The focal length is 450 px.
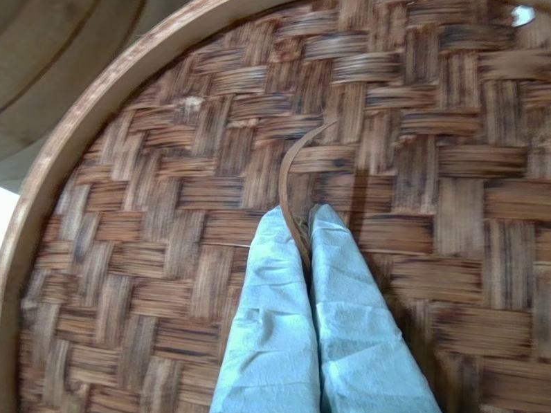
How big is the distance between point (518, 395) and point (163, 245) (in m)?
0.12

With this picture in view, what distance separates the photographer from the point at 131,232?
0.18 meters

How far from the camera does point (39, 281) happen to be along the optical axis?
18.9 cm

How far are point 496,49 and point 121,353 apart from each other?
16.9 cm

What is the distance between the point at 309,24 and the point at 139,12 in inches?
6.43

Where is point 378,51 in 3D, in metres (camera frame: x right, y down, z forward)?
(0.037, -0.056, 0.164)

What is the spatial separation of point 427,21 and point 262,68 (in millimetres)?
63

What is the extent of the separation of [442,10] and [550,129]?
0.191 ft

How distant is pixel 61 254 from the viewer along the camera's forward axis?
188 mm

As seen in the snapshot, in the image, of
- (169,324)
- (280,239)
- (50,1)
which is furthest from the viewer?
(50,1)

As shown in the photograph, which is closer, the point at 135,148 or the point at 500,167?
the point at 500,167

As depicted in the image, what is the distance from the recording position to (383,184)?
0.479 ft

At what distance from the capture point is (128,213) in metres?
0.18

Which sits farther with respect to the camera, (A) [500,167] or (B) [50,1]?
(B) [50,1]

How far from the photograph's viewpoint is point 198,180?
17.2cm

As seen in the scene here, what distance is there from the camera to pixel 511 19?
0.498ft

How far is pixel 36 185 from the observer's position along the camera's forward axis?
0.19 m

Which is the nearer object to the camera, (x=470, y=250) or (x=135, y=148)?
(x=470, y=250)

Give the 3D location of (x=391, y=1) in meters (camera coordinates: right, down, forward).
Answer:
(0.043, -0.077, 0.170)

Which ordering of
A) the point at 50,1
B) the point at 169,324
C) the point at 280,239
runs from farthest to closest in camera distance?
the point at 50,1
the point at 169,324
the point at 280,239

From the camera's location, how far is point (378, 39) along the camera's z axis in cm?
16.6

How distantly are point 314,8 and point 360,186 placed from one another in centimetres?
8.0

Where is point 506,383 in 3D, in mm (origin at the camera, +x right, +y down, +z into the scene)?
(61, 47, 117)
